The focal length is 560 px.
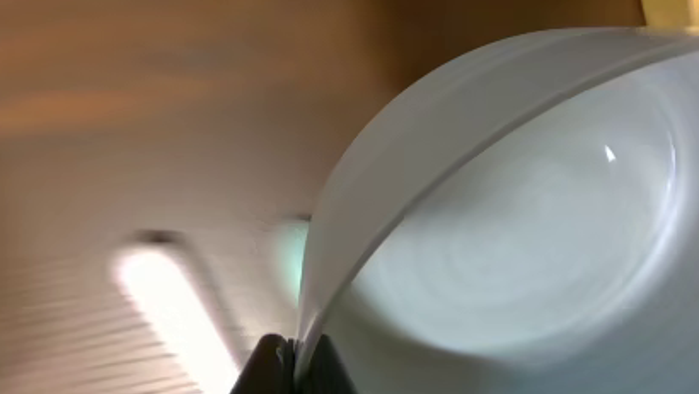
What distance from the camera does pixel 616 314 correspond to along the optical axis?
0.448 feet

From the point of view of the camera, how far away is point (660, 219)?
0.130 meters

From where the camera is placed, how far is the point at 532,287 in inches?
5.25

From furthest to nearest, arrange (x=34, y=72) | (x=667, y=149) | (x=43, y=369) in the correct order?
1. (x=43, y=369)
2. (x=34, y=72)
3. (x=667, y=149)

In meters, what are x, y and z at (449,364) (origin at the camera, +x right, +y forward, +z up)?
(0.023, 0.137, -0.040)

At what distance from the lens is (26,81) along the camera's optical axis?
0.710 feet

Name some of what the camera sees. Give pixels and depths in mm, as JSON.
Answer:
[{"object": "pale grey-blue bowl", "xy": [553, 265], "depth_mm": 132}]

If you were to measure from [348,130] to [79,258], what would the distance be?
13.2cm

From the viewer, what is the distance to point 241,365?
0.251 metres

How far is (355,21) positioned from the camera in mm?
222

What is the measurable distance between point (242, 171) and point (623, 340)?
0.496 feet

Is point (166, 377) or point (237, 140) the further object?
point (166, 377)

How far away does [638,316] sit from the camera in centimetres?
13.6

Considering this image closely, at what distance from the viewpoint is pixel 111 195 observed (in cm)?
23.0

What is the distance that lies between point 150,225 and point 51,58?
81mm

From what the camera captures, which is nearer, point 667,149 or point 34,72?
point 667,149

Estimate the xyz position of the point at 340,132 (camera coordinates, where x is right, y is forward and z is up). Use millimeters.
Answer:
(-4, 231, 27)

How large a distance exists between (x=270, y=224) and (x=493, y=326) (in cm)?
12.4
